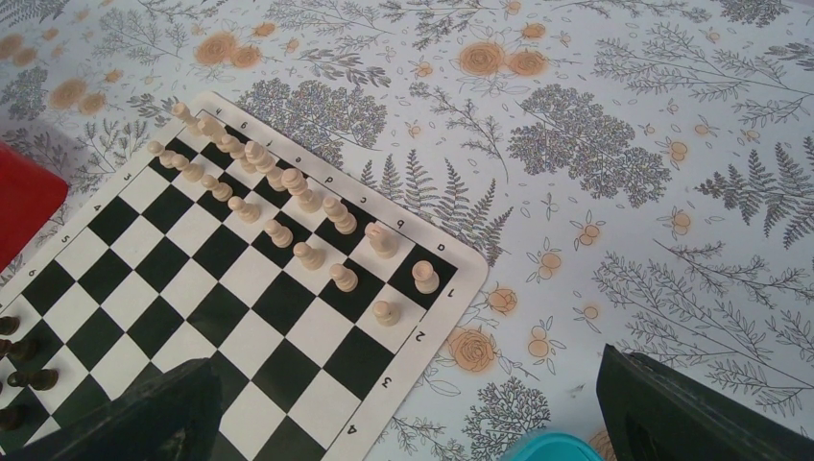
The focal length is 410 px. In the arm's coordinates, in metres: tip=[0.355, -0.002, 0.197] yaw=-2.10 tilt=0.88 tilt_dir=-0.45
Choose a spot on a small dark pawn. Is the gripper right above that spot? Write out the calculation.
Small dark pawn: at (10, 322)
Where the gripper would land: (452, 410)
Gap right in the picture ≈ -0.358 m
Gap up in the picture ≈ 0.066 m
Picture right, in the arm's axes = (cos(yaw), sin(yaw)) = (cos(-2.10), sin(-2.10)) = (-0.505, -0.863)
Picture up, in the arm's axes = (-sin(yaw), cos(yaw)) = (0.863, -0.505)
Move = gap right × picture right + gap up × picture up = -0.358 × (-0.505, -0.863) + 0.066 × (0.863, -0.505) = (0.238, 0.276) m
New position = tip + move = (0.355, -0.002) + (0.238, 0.276) = (0.593, 0.274) m
Distance to move = √(0.238² + 0.276²) = 0.364 m
Lined up (within 0.02 m)? 0.364 ≥ 0.02, so no
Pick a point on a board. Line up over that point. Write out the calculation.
Board: at (162, 283)
Where the gripper would land: (452, 410)
Gap right in the picture ≈ -0.230 m
Gap up in the picture ≈ 0.094 m
Picture right, in the arm's axes = (cos(yaw), sin(yaw)) = (cos(-2.10), sin(-2.10)) = (-0.505, -0.863)
Picture up, in the arm's axes = (-sin(yaw), cos(yaw)) = (0.863, -0.505)
Move = gap right × picture right + gap up × picture up = -0.230 × (-0.505, -0.863) + 0.094 × (0.863, -0.505) = (0.197, 0.151) m
New position = tip + move = (0.355, -0.002) + (0.197, 0.151) = (0.552, 0.149) m
Distance to move = √(0.197² + 0.151²) = 0.248 m
Lined up before moving (within 0.02 m)? 0.248 ≥ 0.02, so no
